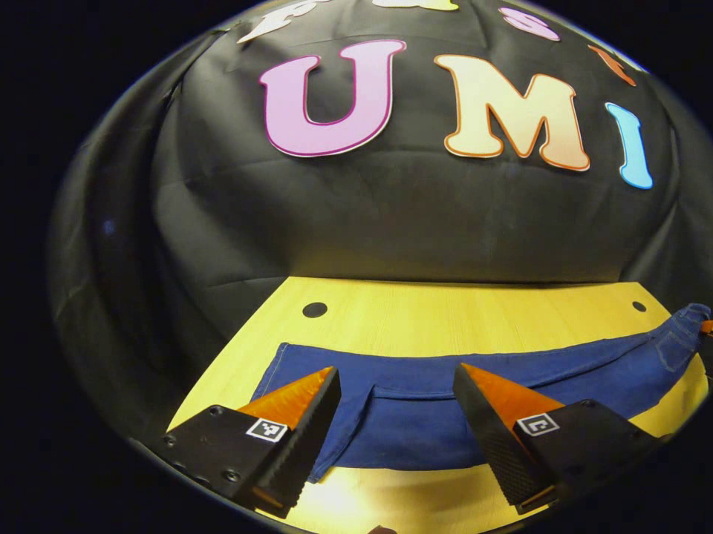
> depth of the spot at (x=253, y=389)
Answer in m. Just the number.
0.290
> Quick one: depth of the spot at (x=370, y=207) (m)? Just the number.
0.411
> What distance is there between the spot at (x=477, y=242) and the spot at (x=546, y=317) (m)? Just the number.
0.232
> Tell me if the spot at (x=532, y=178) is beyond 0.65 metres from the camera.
no
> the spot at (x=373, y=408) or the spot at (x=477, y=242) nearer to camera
spot at (x=373, y=408)
